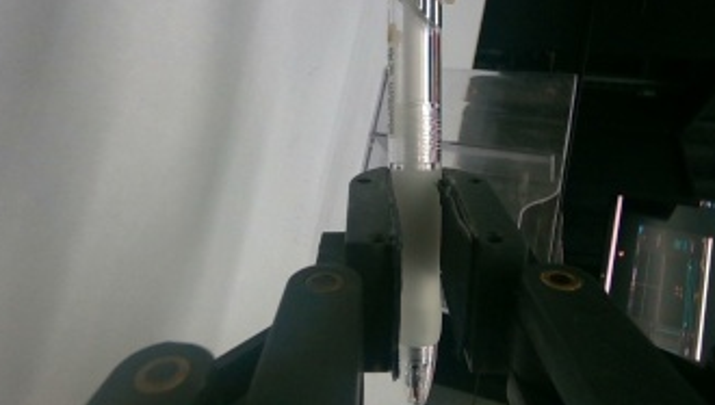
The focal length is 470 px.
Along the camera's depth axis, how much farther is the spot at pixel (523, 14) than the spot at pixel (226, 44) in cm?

151.4 centimetres

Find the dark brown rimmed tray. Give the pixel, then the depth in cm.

not in the image

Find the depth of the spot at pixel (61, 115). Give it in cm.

10.5 centimetres

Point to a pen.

(417, 85)

